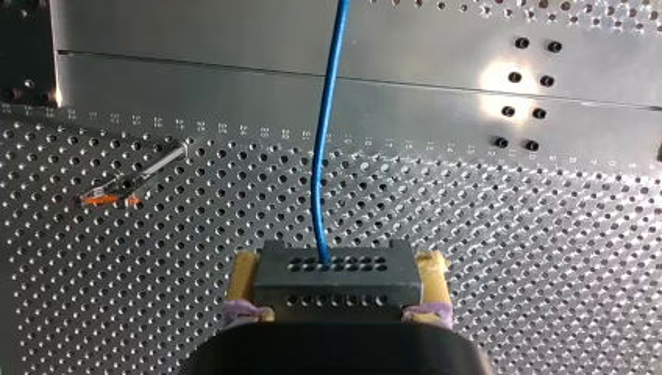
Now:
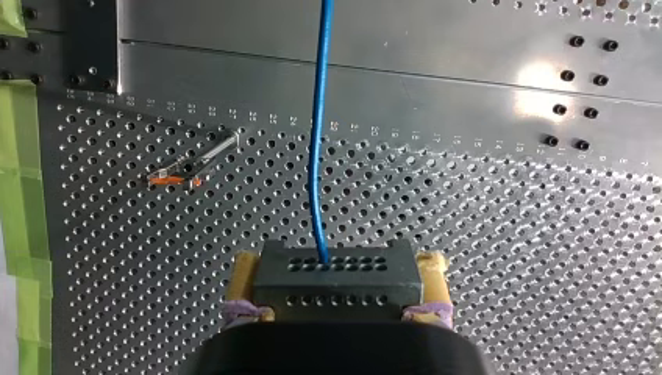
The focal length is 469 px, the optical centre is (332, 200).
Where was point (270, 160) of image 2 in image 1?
[222, 170]
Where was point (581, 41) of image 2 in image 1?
[526, 43]
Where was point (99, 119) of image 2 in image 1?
[39, 134]
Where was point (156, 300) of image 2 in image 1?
[110, 319]
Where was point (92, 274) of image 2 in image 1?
[41, 294]
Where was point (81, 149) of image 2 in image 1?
[22, 165]
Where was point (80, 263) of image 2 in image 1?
[27, 284]
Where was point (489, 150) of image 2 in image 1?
[441, 154]
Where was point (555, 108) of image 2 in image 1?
[503, 110]
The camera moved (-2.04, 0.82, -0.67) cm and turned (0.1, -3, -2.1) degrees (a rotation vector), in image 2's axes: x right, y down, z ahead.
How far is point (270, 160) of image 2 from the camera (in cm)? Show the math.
Match in image 1: (222, 170)
Lens distortion: small
Without the rotation = (222, 170) rotated by (-0.1, 3, 2.1) degrees = (249, 168)
Shift in x = 249 - 270 = -21 px
Pixels from centre = 249 - 332 = -83 px
Depth = (focal length · move right - pixels from centre · move ahead) / shift = (469 · (-2.04) - (-83) · (-0.67)) / (-21) = (-956.76 - 55.61) / (-21) = -1012.37 / (-21) = 48.2 cm
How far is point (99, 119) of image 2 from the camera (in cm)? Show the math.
Match in image 1: (39, 134)
Lens distortion: small
Without the rotation = (39, 134) rotated by (-0.1, 3, 2.1) degrees = (75, 127)
Shift in x = 75 - 99 = -24 px
Pixels from centre = 75 - 332 = -257 px
Depth = (focal length · move right - pixels from centre · move ahead) / shift = (469 · (-2.04) - (-257) · (-0.67)) / (-24) = (-956.76 - 172.19) / (-24) = -1128.95 / (-24) = 47.0 cm
